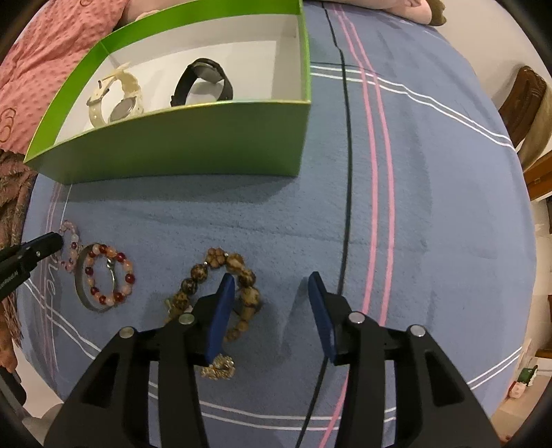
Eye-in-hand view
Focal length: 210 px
Locate the blue blanket and estimate the distance from the camera (cm). [431, 207], 14.0cm
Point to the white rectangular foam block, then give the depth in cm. I can't see the white rectangular foam block here.
